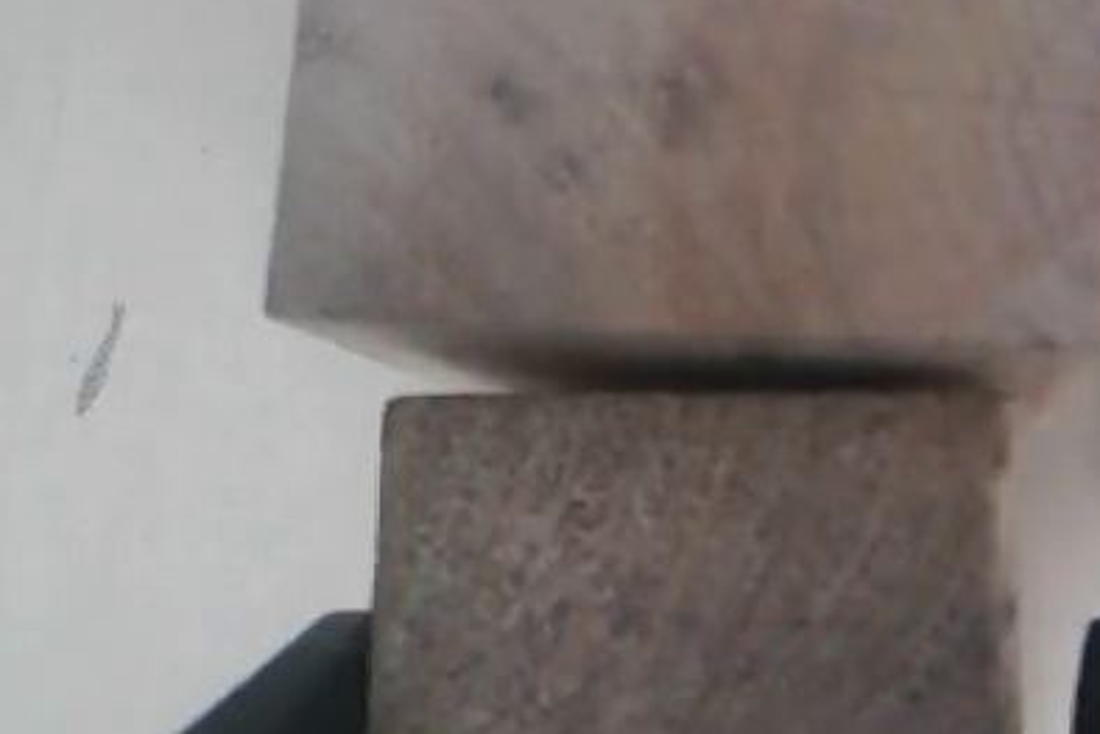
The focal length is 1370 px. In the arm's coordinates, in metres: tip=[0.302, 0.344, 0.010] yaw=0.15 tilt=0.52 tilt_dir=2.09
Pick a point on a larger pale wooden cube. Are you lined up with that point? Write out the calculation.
Larger pale wooden cube: at (696, 23)
Going straight down, the gripper lands at: (727, 697)
Offset right in the image: about 0.002 m
Offset up in the image: about 0.049 m
Image right, in the arm's axes = (cos(yaw), sin(yaw)) = (cos(0.15), sin(0.15)) = (0.989, 0.149)
Image up, in the arm's axes = (-sin(yaw), cos(yaw)) = (-0.149, 0.989)
Move = offset right * image right + offset up * image up = 0.002 * (0.989, 0.149) + 0.049 * (-0.149, 0.989) = (-0.005, 0.049) m
Goal = tip + move = (0.302, 0.344) + (-0.005, 0.049) = (0.297, 0.393) m
Distance to move = sqrt((-0.005)^2 + 0.049^2) = 0.049 m
Lined up (within 0.02 m)? 0.049 >= 0.02, so no
